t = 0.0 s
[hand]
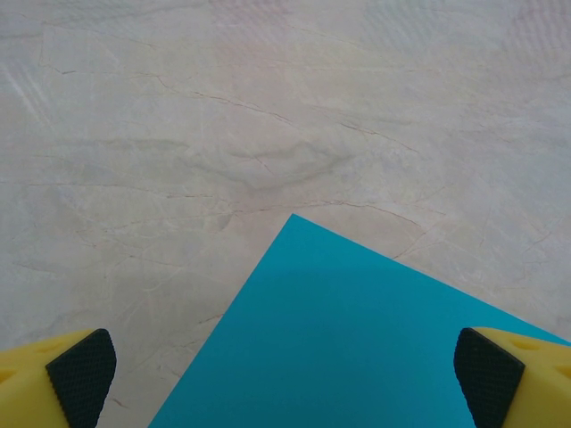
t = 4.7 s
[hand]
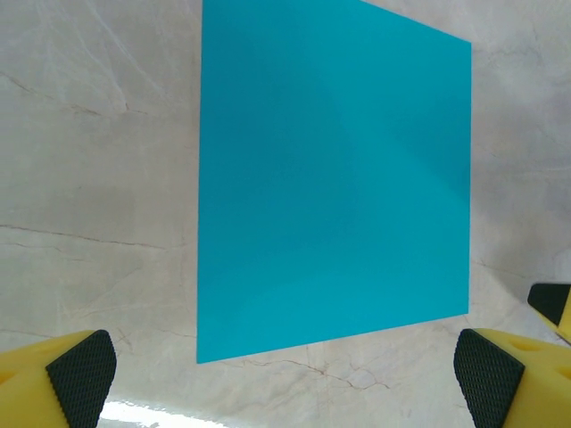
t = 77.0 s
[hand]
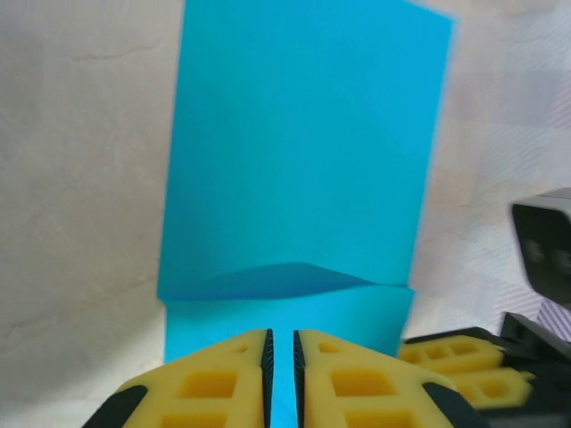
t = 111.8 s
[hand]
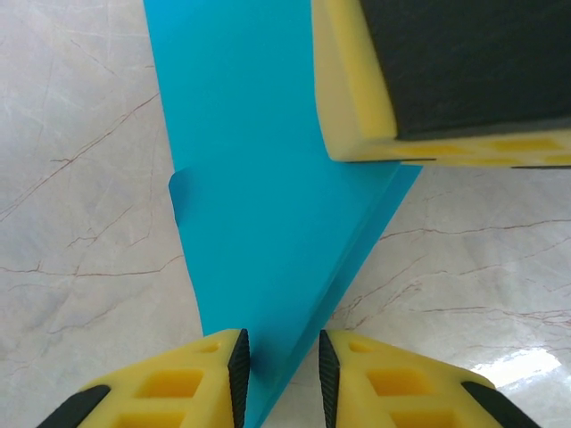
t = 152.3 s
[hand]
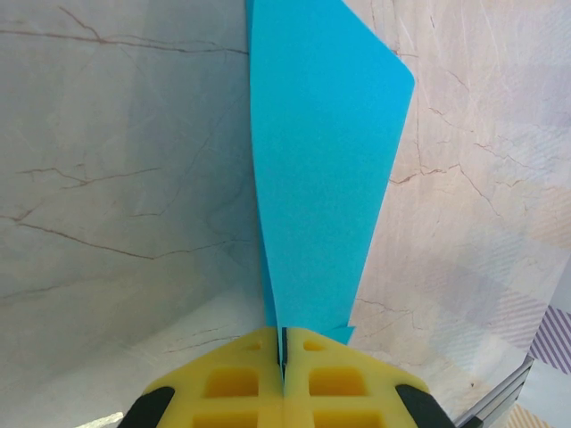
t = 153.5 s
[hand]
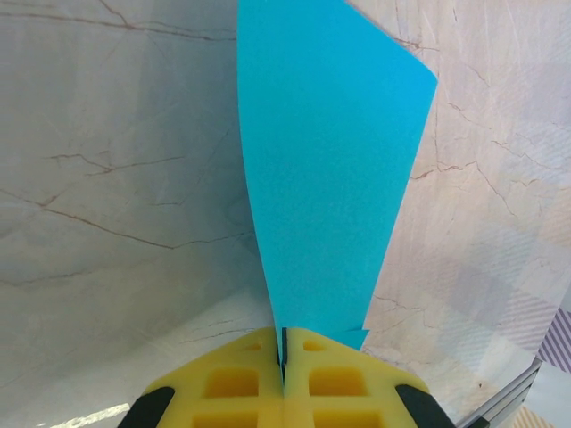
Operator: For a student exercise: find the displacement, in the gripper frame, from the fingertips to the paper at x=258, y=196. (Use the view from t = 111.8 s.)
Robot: The arm brings its fingertips to the paper at x=258, y=196 by translating the gripper 0.007 meters left, 0.032 meters up and 0.026 meters forward.
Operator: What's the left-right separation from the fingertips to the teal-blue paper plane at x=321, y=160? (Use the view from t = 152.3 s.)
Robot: The left/right gap between the gripper fingers and the teal-blue paper plane at x=321, y=160 measures 0.013 meters right.
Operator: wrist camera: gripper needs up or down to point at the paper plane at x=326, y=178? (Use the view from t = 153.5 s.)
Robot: In the camera picture, the jaws need to travel toward the paper plane at x=326, y=178 by going up.
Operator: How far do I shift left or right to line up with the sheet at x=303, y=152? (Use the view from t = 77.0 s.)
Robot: The left/right displacement of the sheet at x=303, y=152 relative to the tool tip is 0.007 meters right.
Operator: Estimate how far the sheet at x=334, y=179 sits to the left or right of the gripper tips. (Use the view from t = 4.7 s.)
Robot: The horizontal offset in the image from the tool tip to the sheet at x=334, y=179 is 0.028 meters right.
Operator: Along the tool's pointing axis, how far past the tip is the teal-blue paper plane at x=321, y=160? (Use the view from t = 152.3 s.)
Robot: Along the tool axis, the teal-blue paper plane at x=321, y=160 sits beyond the tool tip by 0.043 meters.
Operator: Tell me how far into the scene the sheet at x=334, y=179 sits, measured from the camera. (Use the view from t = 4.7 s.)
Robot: The depth of the sheet at x=334, y=179 is 0.190 meters.
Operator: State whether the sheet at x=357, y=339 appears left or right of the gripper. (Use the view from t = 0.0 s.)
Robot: Horizontally, the sheet at x=357, y=339 is offset from the gripper to the right.
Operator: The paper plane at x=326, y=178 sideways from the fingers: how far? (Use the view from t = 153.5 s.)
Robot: The side-to-side move that centers the gripper on the paper plane at x=326, y=178 is 0.014 meters right.
